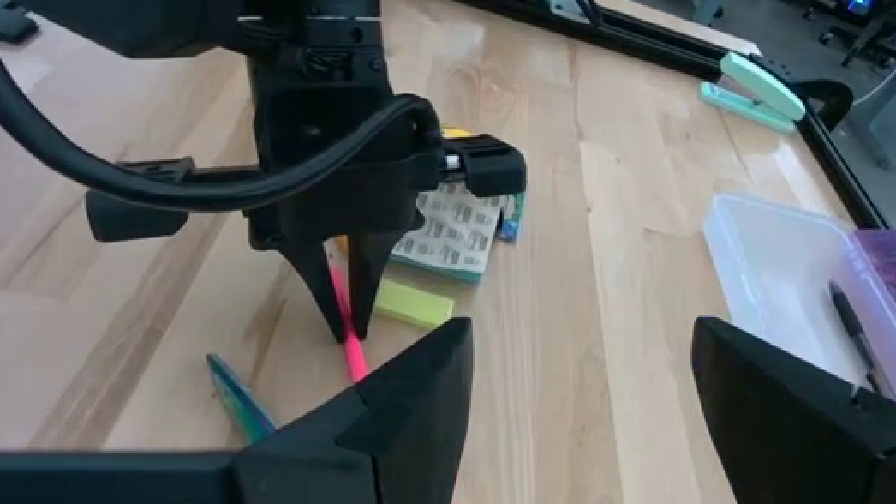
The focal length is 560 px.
Q: Which way should the end effector shift to line up with the black pen at (843,307), left or right?
[A] left
[B] right
A: [B] right
Q: Robot self-check: advance 640 mm in gripper direction; still short of the black pen at (843,307)?
[A] No
[B] Yes
A: [A] No
